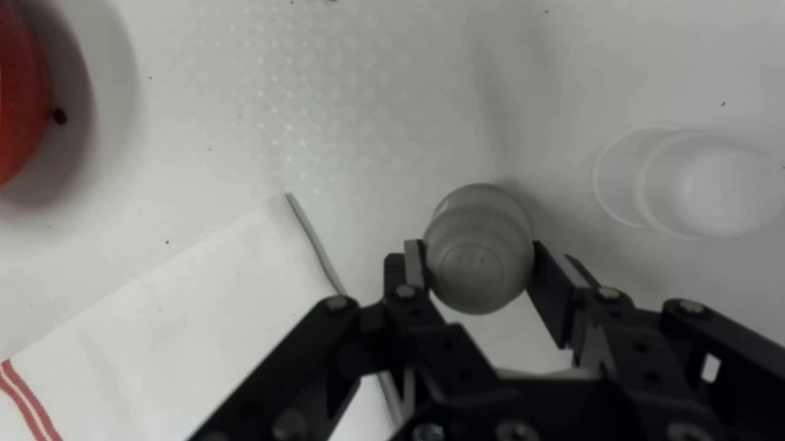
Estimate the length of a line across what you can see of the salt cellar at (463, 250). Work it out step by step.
True size: about 4.0 cm
Edge pixels: (425, 256), (533, 241)
Apparent size = sqrt((533 - 425)^2 + (256 - 241)^2) = 109 px
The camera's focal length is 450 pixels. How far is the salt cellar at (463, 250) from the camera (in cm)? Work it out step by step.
Depth = focal length * true size / apparent size = 450 * 4.0 / 109 = 16.5 cm
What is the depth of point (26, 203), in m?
0.293
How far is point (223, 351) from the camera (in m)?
0.266
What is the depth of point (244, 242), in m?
0.251
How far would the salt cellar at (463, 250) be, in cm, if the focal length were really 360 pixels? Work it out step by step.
Depth = focal length * true size / apparent size = 360 * 4.0 / 109 = 13.2 cm
